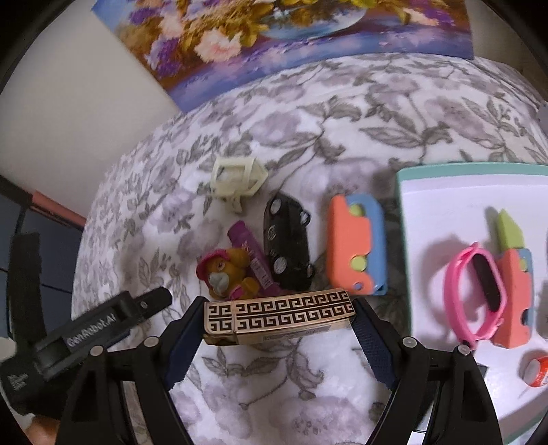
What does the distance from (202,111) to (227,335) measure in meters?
0.388

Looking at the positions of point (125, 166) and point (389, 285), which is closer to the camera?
point (389, 285)

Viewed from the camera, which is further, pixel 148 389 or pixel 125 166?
pixel 125 166

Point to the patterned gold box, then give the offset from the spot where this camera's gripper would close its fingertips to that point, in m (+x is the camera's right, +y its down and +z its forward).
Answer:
[279, 316], offset (0.000, 0.001, -0.029)

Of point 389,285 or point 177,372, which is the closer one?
point 177,372

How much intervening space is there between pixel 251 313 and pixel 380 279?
0.263 feet

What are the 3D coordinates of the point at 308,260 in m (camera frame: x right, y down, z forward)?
(0.023, 0.014, 0.156)

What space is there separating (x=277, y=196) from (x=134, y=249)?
0.247 metres

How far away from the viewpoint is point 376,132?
167 millimetres

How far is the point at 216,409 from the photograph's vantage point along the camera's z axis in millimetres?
149

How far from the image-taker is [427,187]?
0.424ft

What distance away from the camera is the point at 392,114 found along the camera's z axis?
165 mm

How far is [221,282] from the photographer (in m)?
0.147

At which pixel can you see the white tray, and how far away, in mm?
(446, 191), 124 mm

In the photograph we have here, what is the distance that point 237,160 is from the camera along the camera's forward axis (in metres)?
0.186

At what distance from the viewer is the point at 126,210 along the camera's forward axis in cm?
33.4

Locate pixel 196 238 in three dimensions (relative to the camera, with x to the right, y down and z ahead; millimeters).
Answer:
(-89, -3, 219)

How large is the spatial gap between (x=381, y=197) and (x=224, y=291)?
0.140 meters

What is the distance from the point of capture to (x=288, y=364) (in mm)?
142
